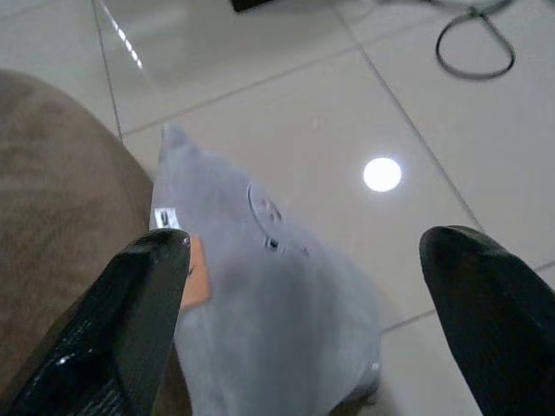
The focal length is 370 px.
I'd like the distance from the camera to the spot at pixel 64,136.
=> About 327 millimetres.
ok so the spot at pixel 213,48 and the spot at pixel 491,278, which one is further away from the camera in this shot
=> The spot at pixel 213,48, by depth.
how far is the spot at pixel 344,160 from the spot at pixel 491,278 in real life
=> My estimate is 638 millimetres.
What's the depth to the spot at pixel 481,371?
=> The spot at pixel 481,371 sits about 75 millimetres away.
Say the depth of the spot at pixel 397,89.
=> Close to 743 millimetres.
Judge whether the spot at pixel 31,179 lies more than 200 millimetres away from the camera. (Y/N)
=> Y
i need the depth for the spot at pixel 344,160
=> I'd say 696 millimetres.
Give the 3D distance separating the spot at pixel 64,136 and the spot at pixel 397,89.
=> Roughly 622 millimetres.
